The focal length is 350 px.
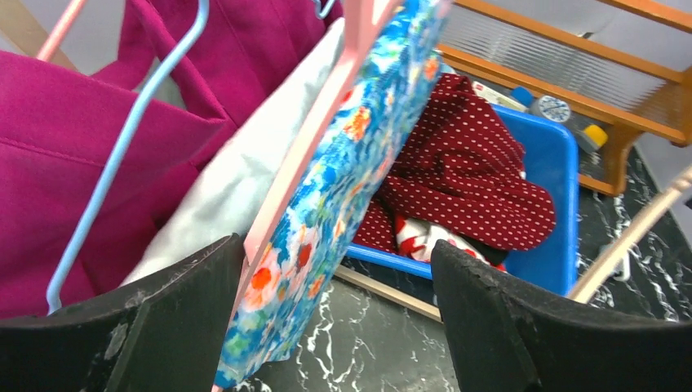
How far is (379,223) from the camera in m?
0.553

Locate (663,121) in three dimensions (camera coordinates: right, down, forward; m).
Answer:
(0.538, -0.130, 0.577)

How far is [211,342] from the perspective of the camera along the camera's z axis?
0.375ft

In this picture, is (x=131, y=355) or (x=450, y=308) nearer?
(x=131, y=355)

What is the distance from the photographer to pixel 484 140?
1.547 ft

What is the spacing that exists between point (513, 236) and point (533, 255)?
0.243ft

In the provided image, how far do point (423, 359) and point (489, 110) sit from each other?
0.380 m

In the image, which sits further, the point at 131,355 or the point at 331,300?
the point at 331,300

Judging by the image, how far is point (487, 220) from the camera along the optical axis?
0.498 metres

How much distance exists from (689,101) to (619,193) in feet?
0.582

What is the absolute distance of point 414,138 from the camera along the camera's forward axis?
54.6cm

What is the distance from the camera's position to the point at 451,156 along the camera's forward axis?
0.489 m

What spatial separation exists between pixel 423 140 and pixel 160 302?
1.621 ft

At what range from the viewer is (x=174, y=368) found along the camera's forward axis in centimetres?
8.9

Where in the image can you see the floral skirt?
[371,139]

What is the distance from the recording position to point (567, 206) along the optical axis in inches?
20.73

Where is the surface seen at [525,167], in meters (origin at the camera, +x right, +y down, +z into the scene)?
(0.337, -0.057, 0.635)

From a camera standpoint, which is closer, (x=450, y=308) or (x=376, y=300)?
(x=450, y=308)
